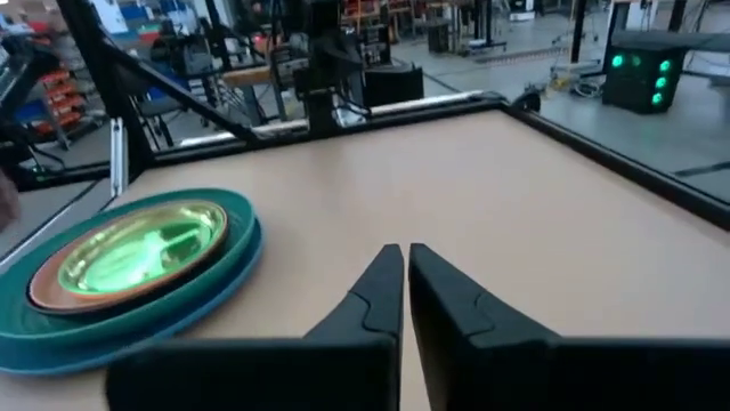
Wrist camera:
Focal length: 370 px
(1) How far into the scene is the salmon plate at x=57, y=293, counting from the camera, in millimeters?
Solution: ~335 mm.
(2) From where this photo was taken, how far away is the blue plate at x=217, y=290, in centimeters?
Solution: ~33.3 cm.
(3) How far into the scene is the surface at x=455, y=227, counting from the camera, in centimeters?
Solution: ~41.6 cm.
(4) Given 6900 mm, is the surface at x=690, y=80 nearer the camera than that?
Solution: Yes.
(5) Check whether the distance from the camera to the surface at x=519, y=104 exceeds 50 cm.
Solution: Yes.
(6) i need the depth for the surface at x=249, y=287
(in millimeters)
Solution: ~369 mm.
